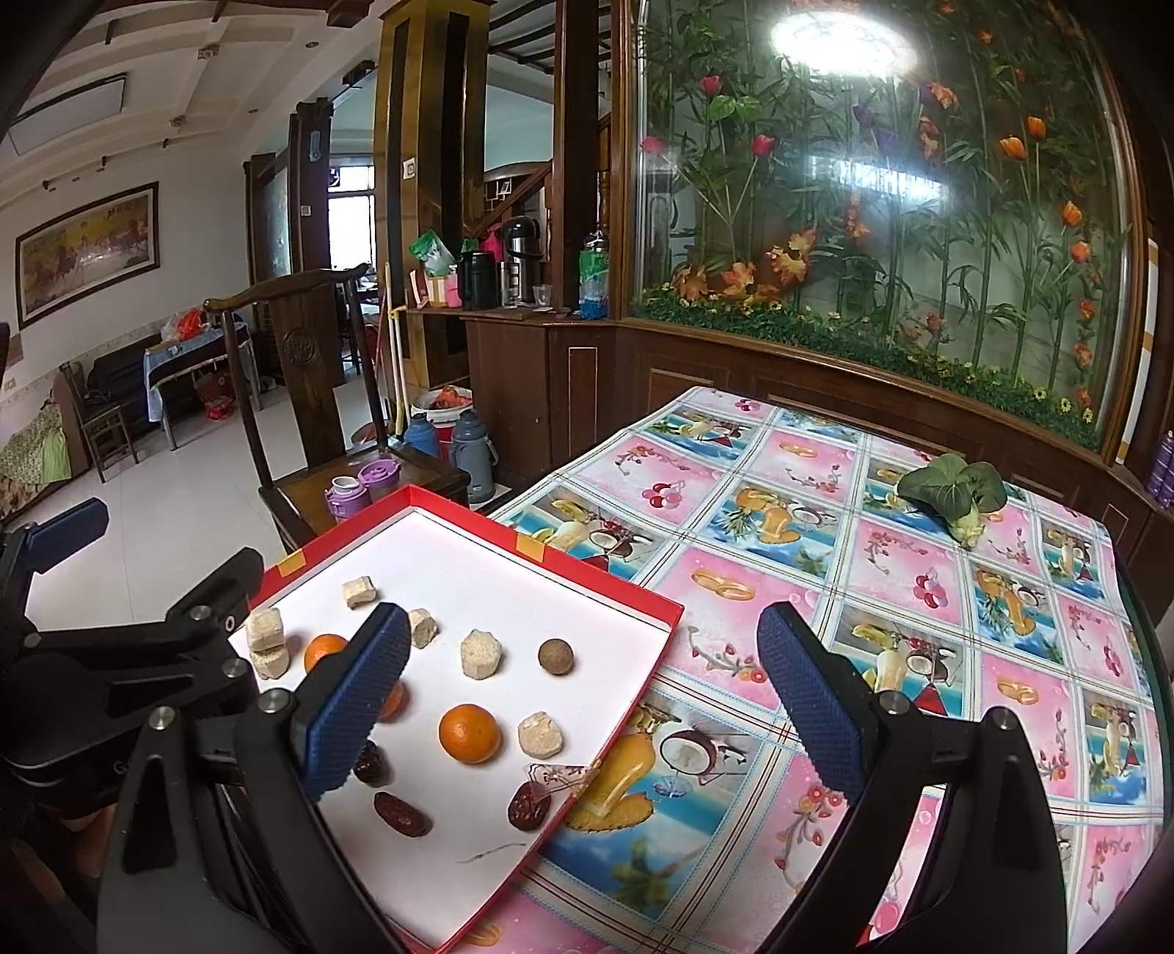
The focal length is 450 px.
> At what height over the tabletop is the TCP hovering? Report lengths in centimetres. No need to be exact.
I'd estimate 15 cm.
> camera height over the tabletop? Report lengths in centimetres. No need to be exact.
It's 25 cm up.
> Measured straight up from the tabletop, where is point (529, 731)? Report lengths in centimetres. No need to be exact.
Its height is 2 cm.
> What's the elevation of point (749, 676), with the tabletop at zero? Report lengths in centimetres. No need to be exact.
It's 0 cm up.
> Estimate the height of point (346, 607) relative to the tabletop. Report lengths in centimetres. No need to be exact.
It's 2 cm up.
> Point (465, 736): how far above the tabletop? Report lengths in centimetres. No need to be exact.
Its height is 3 cm.
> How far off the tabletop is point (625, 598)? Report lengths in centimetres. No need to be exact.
Its height is 2 cm.
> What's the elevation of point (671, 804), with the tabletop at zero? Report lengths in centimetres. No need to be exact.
It's 0 cm up.
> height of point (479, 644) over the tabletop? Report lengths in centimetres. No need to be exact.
It's 3 cm up.
